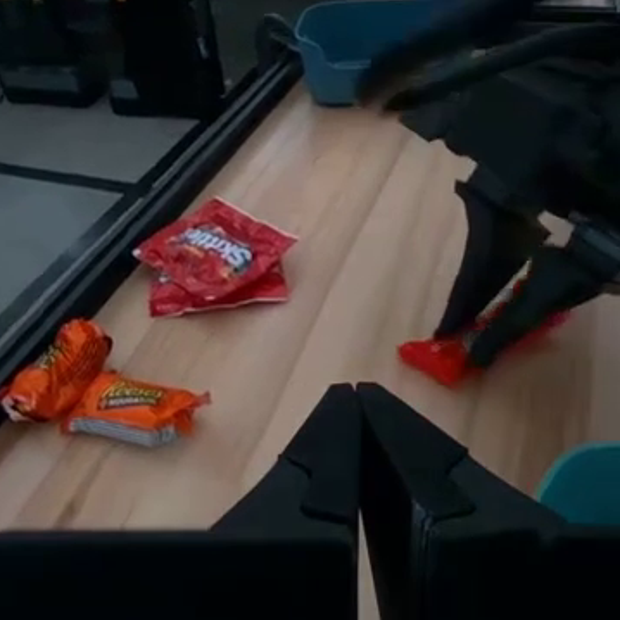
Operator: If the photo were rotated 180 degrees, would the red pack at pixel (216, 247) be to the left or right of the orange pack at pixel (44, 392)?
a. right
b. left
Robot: b
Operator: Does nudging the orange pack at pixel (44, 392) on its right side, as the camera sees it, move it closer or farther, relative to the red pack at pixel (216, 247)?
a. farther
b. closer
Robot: a
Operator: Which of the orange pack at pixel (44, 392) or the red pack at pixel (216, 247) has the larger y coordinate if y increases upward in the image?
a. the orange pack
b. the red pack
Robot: b
